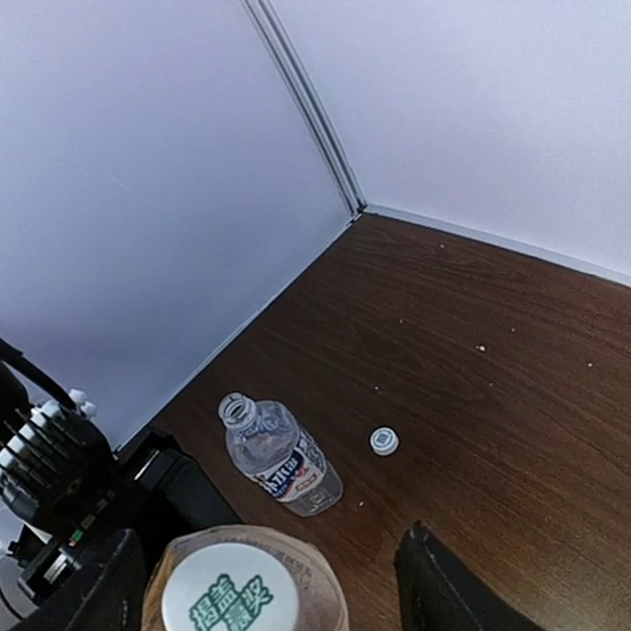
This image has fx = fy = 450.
distance from fingertips to the bottle at x=273, y=451 ... 30 cm
fingertip-to-white cap at x=228, y=583 lateral offset ... Left 1 cm
